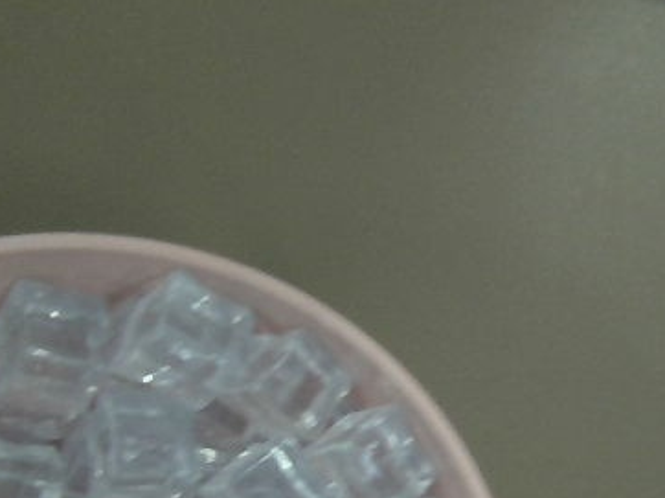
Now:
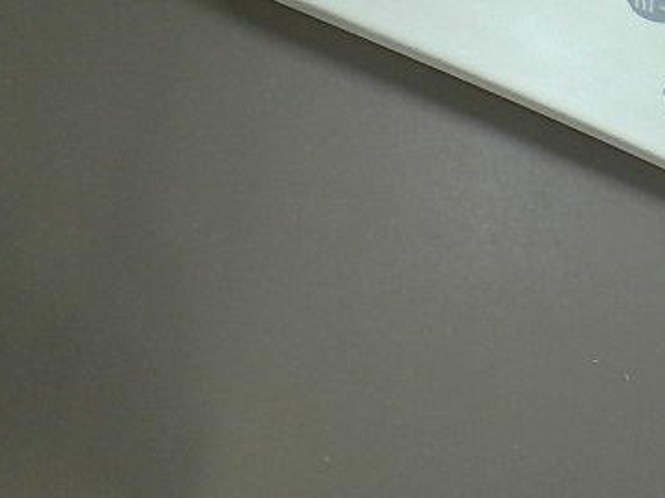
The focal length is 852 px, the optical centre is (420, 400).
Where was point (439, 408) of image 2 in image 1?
out of view
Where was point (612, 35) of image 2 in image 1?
out of view
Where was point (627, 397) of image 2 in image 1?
out of view
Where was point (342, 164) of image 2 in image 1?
out of view
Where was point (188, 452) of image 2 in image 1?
out of view
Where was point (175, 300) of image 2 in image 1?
[650, 264]
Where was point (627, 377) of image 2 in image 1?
out of view
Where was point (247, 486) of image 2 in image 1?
out of view
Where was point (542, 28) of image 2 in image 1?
out of view
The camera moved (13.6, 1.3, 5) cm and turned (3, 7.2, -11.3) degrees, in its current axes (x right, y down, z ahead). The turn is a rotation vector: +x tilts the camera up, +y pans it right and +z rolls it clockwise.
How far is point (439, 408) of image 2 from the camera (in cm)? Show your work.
Same point in image 1: out of view, so can't triangulate
Depth ≈ 31.6 cm
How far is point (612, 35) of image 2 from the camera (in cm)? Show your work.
Same point in image 1: out of view, so can't triangulate
Depth ≈ 37.0 cm
